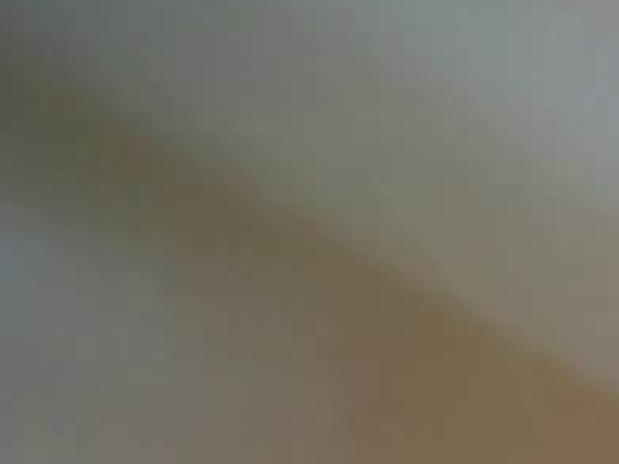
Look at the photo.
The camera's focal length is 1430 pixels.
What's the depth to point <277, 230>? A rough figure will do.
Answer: Approx. 12 cm.
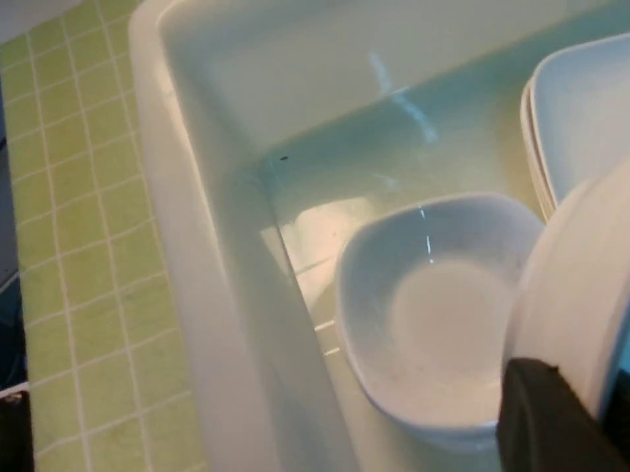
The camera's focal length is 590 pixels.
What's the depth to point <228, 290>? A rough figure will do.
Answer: Approx. 28 cm.
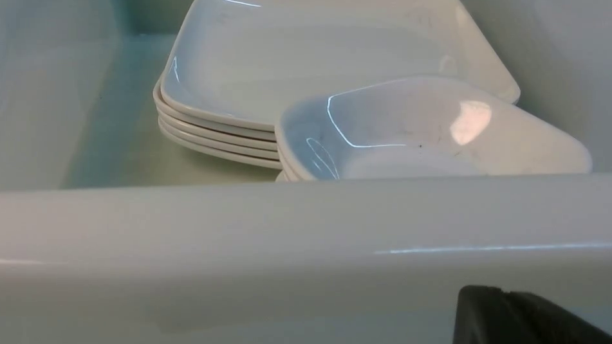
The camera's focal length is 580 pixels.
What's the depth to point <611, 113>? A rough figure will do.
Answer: Approx. 35 cm.
